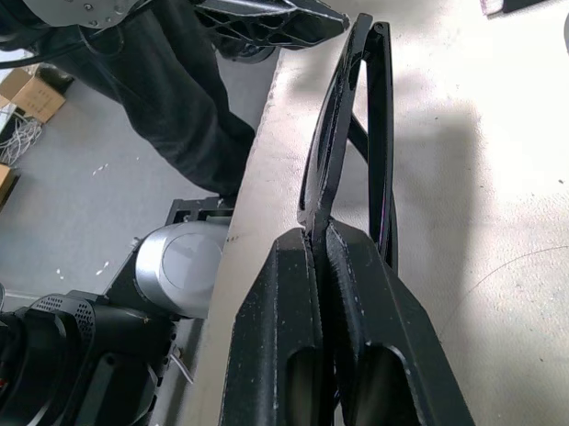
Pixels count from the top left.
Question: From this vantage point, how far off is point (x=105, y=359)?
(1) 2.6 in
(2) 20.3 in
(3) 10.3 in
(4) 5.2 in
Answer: (3)

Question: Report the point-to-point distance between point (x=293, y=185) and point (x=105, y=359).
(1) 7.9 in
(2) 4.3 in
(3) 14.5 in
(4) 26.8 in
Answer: (1)

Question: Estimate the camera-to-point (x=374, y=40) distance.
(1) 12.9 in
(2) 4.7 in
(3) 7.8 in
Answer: (2)

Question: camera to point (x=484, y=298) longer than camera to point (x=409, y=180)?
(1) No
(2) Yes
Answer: (1)

